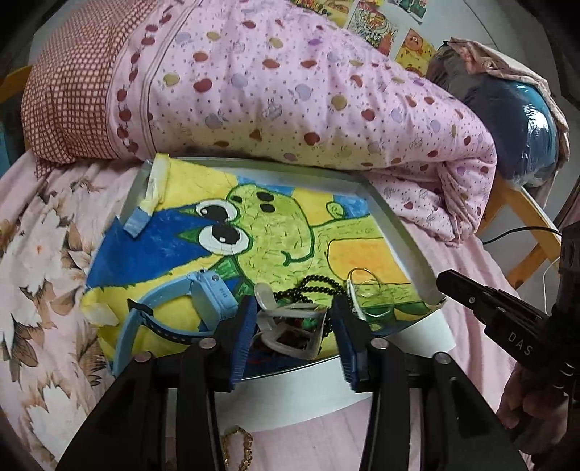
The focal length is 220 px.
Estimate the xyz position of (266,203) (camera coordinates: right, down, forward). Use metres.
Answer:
(-0.033, -0.054, 0.288)

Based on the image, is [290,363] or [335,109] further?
[335,109]

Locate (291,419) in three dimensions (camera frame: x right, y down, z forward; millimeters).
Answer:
(0, 136, 133)

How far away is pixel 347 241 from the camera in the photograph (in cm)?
29.0

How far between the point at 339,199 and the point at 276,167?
116mm

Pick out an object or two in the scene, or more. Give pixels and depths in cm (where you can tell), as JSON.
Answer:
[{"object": "gold chain", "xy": [236, 442]}, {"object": "silver hair clip", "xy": [290, 330], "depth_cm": 12.4}, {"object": "rolled pink quilt", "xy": [290, 94], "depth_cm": 20.0}, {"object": "black bead bracelet", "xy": [315, 284]}, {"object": "shallow white tray", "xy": [410, 243], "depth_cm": 29.1}, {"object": "blue watch", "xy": [203, 301], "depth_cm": 14.9}]

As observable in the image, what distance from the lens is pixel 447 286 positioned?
148 mm

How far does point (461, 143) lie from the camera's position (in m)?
0.250

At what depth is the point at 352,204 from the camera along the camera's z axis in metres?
0.355

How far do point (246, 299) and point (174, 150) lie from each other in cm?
23.2

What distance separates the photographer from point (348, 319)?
0.095 m

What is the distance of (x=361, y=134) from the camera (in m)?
0.234

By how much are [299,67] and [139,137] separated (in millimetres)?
207

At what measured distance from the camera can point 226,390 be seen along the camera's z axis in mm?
64

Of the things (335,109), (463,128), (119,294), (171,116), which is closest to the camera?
(119,294)

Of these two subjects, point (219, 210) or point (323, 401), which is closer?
point (323, 401)

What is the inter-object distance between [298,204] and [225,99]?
0.170 metres

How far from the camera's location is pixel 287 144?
0.249 meters
